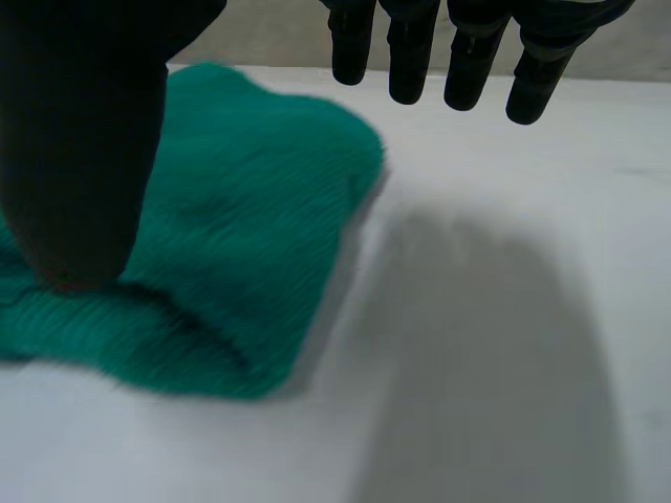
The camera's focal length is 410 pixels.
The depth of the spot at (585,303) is 156 mm.
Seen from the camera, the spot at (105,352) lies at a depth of 131 mm.
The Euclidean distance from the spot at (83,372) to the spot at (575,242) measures 209 mm.
